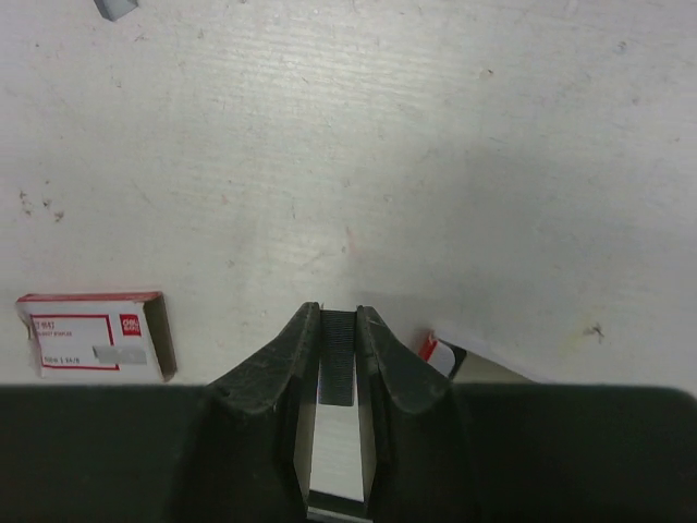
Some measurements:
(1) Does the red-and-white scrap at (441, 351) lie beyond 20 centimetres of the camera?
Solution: Nope.
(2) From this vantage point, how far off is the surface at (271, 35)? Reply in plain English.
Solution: 15.4 centimetres.
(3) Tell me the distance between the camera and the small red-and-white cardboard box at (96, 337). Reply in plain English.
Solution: Close to 18.8 centimetres.
